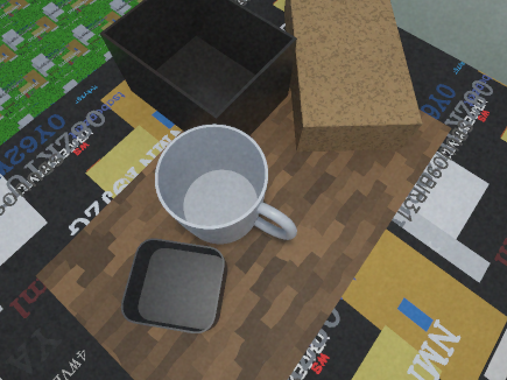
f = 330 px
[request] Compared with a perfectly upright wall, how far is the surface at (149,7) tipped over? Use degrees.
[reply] 1
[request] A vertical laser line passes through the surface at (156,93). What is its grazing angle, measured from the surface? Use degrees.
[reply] 0
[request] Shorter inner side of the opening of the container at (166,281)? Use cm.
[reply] 7
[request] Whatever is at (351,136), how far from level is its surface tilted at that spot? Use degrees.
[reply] 90
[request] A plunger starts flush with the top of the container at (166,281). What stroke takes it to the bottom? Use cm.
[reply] 4
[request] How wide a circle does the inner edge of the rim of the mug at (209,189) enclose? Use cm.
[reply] 9
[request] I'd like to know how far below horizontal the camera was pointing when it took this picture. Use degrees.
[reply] 70
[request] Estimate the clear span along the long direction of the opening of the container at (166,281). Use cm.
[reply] 8
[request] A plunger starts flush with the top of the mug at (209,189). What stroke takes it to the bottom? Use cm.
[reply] 8
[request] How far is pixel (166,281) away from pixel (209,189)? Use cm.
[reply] 10
